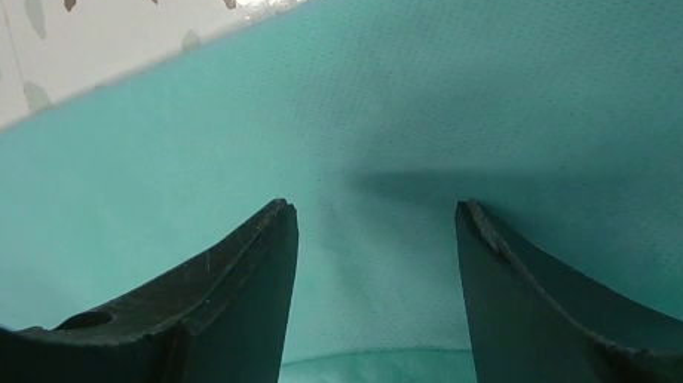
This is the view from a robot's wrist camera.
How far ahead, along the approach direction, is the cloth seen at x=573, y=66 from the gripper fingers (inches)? Estimated 0.4 in.
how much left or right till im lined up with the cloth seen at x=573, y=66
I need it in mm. About 43 mm to the right.
